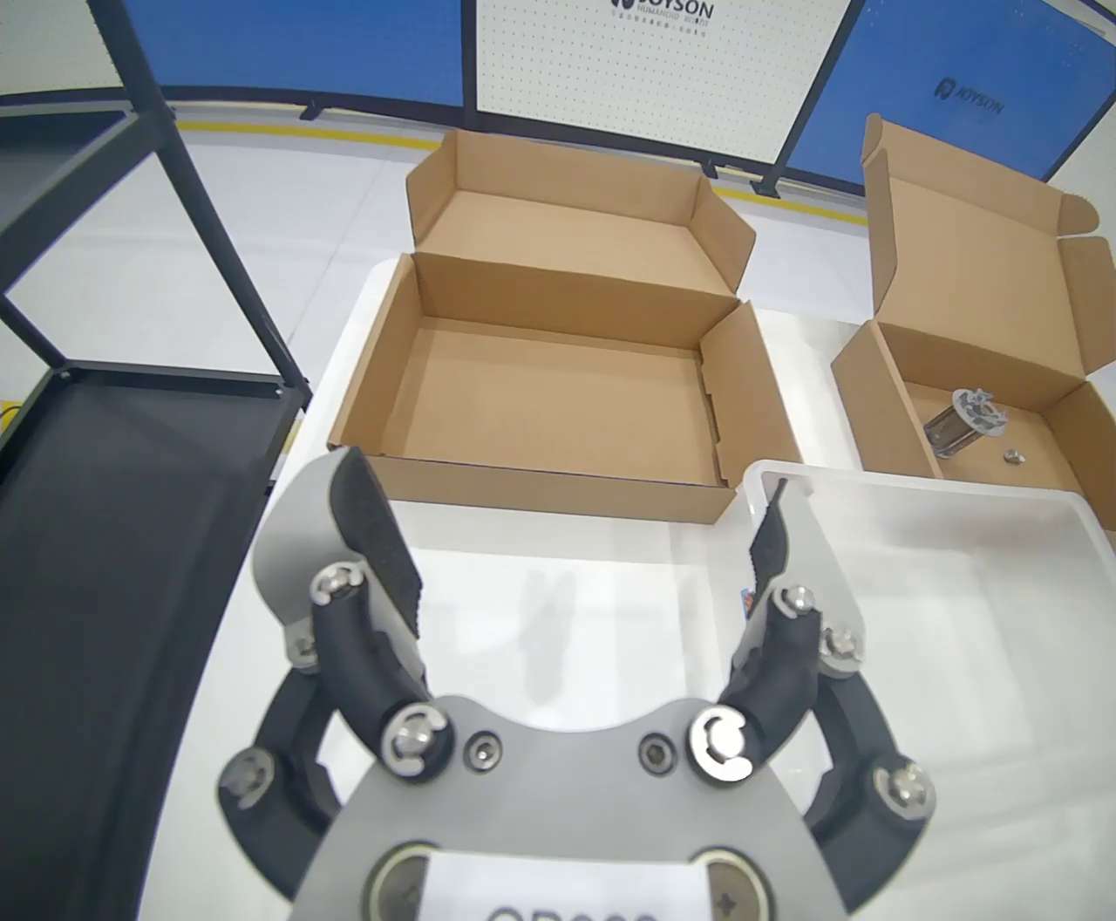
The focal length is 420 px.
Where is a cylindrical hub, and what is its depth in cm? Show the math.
Location: (970, 417)
Endpoints: (952, 393), (973, 441)
Size in pixels = √((973 − 952)² + (441 − 393)²) = 52 px
Actual size ≈ 5.0 cm
Distance from the camera = focal length × actual size ÷ size in pixels = 420 × 5.0 ÷ 52 = 40.4 cm
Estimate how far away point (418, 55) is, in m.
1.505
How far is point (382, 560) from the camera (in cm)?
9.9
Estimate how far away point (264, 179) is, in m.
1.405
